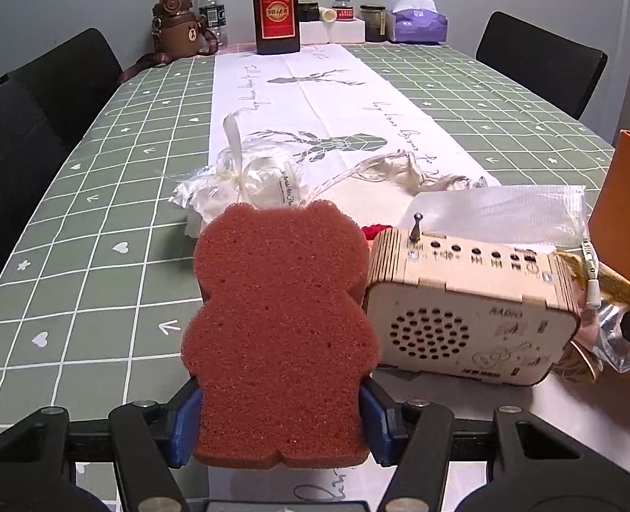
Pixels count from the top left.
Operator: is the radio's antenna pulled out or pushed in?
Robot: it looks pushed in, with only a short stub sticking up.
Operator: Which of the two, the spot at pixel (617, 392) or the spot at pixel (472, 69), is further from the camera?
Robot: spot at pixel (472, 69)
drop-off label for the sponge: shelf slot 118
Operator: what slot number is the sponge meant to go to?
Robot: it's meant to go to shelf slot 118.
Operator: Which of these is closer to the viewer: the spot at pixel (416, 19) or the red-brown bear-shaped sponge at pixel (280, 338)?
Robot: red-brown bear-shaped sponge
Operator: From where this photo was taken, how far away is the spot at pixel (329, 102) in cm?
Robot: 58.5
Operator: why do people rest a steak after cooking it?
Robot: so the juices stay in
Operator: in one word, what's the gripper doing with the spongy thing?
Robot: holding
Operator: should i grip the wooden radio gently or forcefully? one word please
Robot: gently
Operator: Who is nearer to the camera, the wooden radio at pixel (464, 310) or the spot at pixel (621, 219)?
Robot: wooden radio at pixel (464, 310)
